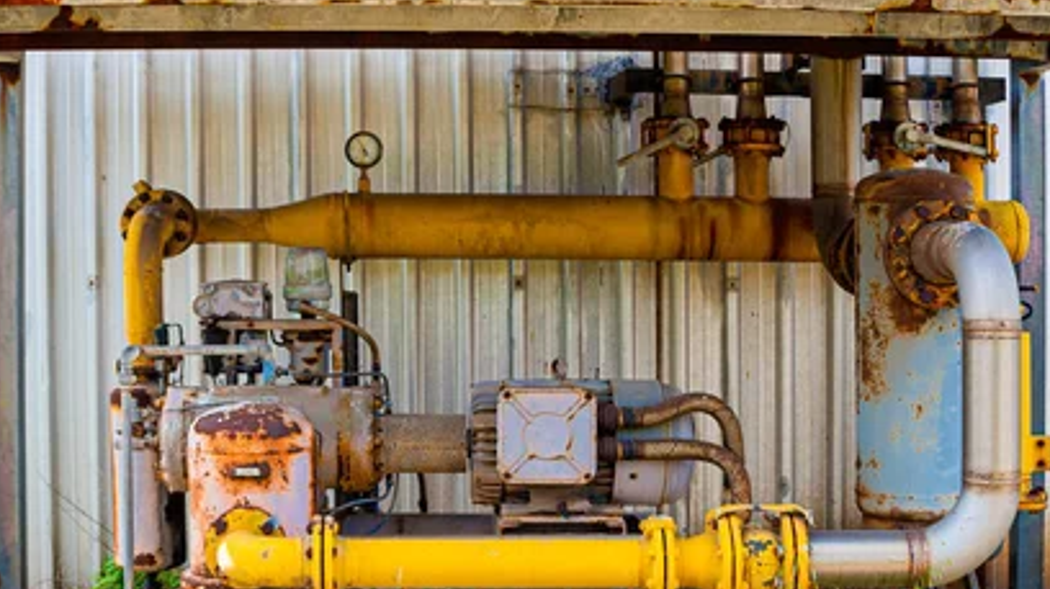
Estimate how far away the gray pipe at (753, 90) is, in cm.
633.2
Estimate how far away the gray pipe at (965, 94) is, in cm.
651.2
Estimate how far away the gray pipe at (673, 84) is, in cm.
630.1
